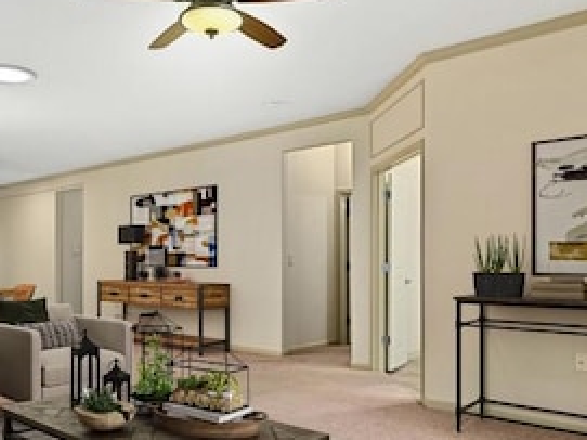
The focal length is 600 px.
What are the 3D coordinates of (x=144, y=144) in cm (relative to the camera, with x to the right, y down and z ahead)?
(-189, -92, 743)

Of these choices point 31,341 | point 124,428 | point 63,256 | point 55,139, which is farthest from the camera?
point 63,256

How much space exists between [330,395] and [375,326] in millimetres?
1257

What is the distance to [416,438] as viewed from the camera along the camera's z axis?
370 centimetres

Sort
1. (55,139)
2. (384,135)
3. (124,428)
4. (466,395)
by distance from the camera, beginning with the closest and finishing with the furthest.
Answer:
(124,428) < (466,395) < (384,135) < (55,139)

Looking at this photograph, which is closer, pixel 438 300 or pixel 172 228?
pixel 438 300

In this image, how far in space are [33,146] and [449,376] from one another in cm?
561

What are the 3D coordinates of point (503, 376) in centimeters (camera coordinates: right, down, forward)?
(136, 105, 417)

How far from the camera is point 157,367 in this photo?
7.84 ft

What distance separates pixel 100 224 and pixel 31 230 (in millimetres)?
2338

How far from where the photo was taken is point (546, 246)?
4.04 metres

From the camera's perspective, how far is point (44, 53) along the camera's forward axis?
4.19 meters

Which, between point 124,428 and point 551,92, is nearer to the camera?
point 124,428

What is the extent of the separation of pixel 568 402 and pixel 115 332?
303cm

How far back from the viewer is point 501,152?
4.27 meters

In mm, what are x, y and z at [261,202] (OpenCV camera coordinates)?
(-415, -175, 7034)

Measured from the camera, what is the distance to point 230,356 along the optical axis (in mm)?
6864

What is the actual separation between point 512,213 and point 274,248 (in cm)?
318

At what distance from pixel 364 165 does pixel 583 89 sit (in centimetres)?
247

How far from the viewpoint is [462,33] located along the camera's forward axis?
4264mm

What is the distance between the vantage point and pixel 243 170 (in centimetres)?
720

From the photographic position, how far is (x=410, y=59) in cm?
477
